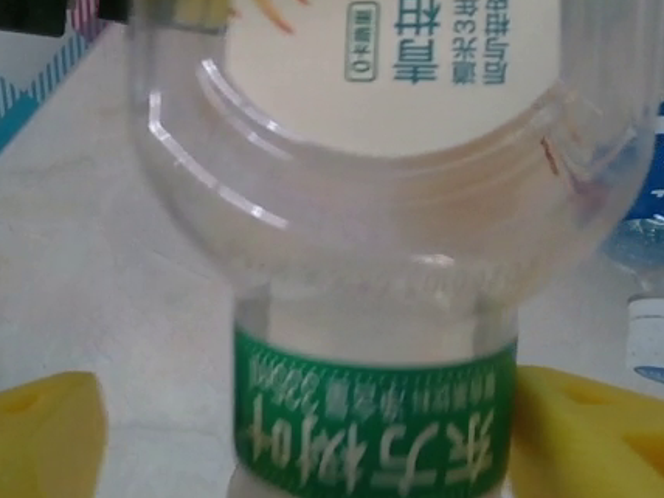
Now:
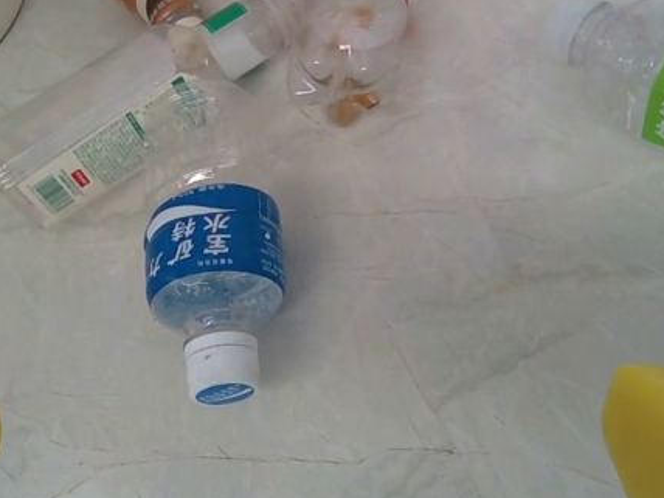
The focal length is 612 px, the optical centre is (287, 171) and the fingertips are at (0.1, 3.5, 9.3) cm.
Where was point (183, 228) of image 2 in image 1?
out of view
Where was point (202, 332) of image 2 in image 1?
out of view
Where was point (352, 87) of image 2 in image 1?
out of view
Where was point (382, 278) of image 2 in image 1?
out of view
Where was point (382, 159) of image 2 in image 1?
out of view
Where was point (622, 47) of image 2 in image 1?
out of view
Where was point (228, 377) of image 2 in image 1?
out of view
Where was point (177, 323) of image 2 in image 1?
[628, 266]
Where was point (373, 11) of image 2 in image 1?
out of view
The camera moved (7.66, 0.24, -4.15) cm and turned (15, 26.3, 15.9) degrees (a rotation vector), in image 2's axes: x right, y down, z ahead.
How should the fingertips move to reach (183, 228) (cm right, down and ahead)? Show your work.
Match in image 1: out of view, so can't triangulate
Estimated depth ≈ 26.8 cm
Right of the camera = (x - centre x) · depth / focal length = (183 - 287) · 26.8 / 612 = -4.6 cm
Down from the camera = (y - centre y) · depth / focal length = (228 - 171) · 26.8 / 612 = 2.5 cm
From the fingertips = (right, down, depth) - fingertips = (-4.6, 2.5, 26.8) - (0.1, 3.5, 9.3) = (-4.7, -1.0, 17.5) cm
Between the fingers? no
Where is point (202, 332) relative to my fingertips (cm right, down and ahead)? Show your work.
Match in image 1: out of view, so can't triangulate
Estimated depth ≈ 25.5 cm
Right of the camera = (x - centre x) · depth / focal length = (202 - 287) · 25.5 / 612 = -3.5 cm
Down from the camera = (y - centre y) · depth / focal length = (332 - 171) · 25.5 / 612 = 6.7 cm
From the fingertips = (right, down, depth) - fingertips = (-3.5, 6.7, 25.5) - (0.1, 3.5, 9.3) = (-3.6, 3.2, 16.2) cm
Between the fingers? no
